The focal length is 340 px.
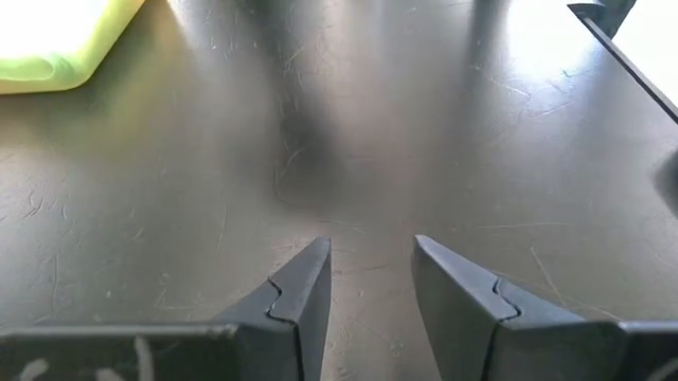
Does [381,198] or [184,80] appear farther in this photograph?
[184,80]

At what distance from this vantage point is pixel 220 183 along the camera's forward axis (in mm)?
220

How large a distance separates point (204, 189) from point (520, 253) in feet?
0.615

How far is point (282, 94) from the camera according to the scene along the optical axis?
272 millimetres

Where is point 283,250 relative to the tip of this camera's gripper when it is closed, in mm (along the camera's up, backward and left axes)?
(-12, -78, 42)

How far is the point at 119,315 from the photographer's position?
6.73 inches

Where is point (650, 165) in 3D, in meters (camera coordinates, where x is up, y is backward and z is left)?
(0.017, -0.204, -0.186)

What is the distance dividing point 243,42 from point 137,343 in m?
0.339

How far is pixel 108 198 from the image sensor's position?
8.63 inches

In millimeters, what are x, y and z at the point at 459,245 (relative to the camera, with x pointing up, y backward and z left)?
(-27, -182, -62)

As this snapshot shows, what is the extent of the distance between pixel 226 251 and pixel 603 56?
320 mm

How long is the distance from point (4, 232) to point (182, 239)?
11.6 centimetres

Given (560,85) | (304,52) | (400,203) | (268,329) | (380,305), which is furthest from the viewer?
(304,52)

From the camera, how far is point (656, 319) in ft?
0.499

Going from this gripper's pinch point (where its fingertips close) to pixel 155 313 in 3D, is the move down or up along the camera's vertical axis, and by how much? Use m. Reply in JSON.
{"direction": "down", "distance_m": 0.041}

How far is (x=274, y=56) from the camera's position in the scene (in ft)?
1.004

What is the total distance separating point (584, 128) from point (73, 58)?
0.396 m

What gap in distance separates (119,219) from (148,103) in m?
0.116

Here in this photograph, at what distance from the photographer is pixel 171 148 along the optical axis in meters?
0.243

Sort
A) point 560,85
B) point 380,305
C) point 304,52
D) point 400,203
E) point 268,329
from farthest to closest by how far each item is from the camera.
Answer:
1. point 304,52
2. point 560,85
3. point 400,203
4. point 380,305
5. point 268,329

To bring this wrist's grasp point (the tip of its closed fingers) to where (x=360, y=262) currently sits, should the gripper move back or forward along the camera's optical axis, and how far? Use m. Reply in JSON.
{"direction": "forward", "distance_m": 0.070}

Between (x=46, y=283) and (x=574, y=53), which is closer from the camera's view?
(x=46, y=283)

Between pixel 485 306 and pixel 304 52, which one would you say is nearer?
pixel 485 306

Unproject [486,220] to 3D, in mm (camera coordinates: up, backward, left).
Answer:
(-15, -190, -80)

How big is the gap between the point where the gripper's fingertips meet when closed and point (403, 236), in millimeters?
82

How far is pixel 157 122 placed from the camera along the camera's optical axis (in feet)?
0.860

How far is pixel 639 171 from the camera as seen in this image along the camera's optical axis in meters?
0.202
